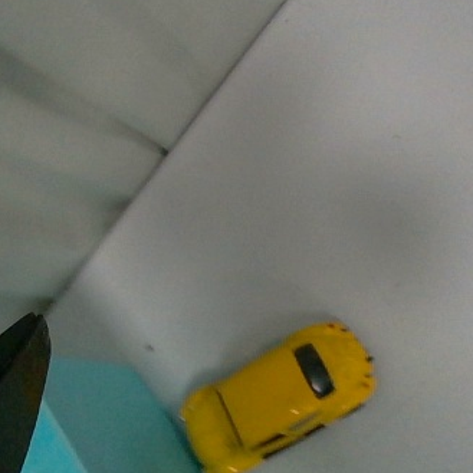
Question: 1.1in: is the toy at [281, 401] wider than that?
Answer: Yes.

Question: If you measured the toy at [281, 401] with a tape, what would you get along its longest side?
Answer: 4.0in.

